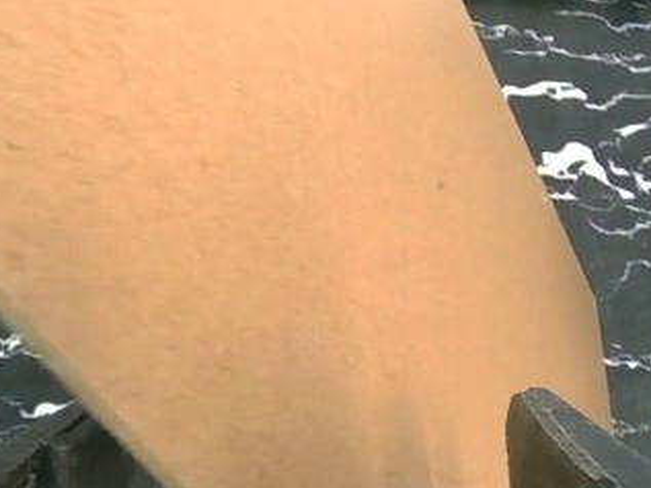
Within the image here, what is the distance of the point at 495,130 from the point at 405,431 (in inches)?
7.73

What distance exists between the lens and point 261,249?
0.134 meters

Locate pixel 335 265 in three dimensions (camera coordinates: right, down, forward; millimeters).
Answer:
(2, 4, 160)

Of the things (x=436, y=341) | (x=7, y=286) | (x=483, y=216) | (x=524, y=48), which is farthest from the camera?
(x=524, y=48)

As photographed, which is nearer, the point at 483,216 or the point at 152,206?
the point at 152,206

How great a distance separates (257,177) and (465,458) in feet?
0.309

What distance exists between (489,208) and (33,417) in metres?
0.263

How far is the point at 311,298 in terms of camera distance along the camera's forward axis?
146mm

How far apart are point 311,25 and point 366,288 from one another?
2.16 inches

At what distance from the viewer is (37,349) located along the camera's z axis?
8.7 centimetres

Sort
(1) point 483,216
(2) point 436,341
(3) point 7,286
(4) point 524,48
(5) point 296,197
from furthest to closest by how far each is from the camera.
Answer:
1. (4) point 524,48
2. (1) point 483,216
3. (2) point 436,341
4. (5) point 296,197
5. (3) point 7,286

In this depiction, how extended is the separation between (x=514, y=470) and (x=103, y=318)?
0.264 ft

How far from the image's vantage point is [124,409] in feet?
0.311

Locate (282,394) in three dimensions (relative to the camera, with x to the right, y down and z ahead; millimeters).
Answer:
(-6, 22, 128)

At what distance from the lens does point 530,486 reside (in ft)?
0.439

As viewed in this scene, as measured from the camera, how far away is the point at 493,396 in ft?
0.778

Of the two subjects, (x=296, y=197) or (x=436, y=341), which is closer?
(x=296, y=197)

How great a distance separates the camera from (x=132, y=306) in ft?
0.332

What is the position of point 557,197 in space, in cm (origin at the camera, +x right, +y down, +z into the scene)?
(13.3, -2.6, 50.6)

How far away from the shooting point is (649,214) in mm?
501

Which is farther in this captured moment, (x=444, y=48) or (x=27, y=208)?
(x=444, y=48)

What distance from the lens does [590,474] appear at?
0.101m

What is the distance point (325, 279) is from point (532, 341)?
0.538 ft
